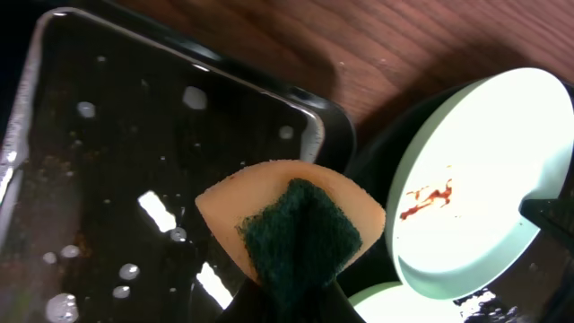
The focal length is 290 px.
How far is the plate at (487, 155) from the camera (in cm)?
22.0
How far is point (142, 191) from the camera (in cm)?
18.7
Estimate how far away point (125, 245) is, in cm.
19.2
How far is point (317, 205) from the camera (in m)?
0.08
